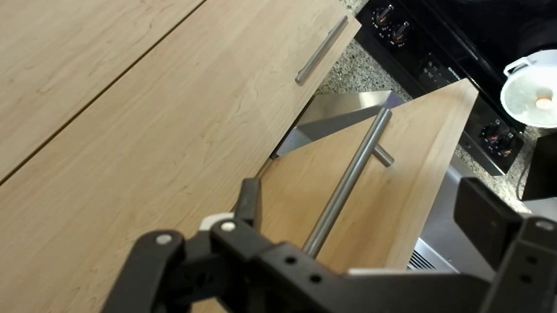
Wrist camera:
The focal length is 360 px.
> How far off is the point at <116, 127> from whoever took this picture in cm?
52.5 centimeters
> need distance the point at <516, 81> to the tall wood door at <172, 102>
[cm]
110.8 centimeters
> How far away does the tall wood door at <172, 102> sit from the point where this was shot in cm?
56.6 centimeters
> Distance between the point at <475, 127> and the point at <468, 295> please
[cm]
129.4 centimeters
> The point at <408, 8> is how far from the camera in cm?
118.3 centimeters
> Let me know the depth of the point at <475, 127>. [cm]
121.2 centimeters
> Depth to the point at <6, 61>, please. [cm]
48.7 centimeters
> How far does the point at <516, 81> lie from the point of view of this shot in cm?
114.5 centimeters
